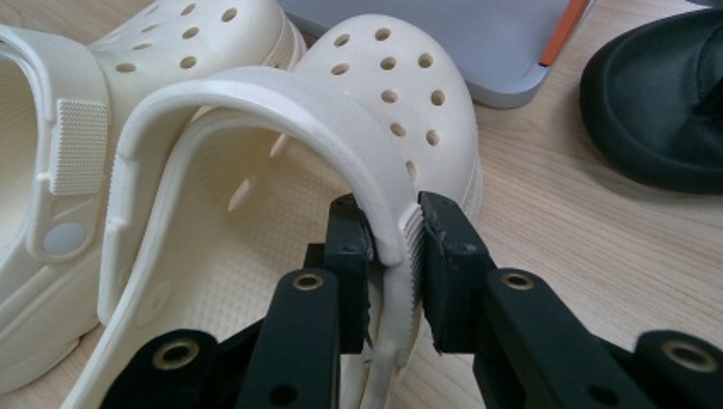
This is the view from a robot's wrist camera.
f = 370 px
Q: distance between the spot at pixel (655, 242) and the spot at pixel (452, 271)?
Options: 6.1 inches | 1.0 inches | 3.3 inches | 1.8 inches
6.1 inches

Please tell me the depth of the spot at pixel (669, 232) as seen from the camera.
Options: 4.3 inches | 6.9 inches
6.9 inches

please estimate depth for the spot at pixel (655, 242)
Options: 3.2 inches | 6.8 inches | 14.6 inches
6.8 inches

